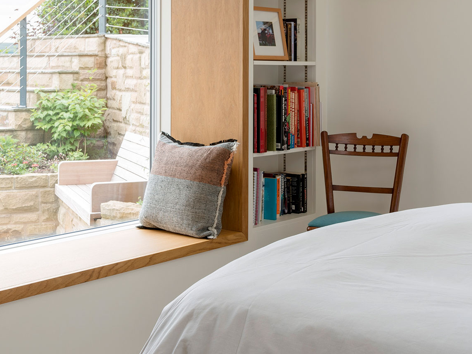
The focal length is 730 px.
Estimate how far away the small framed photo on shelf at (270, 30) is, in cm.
384.4
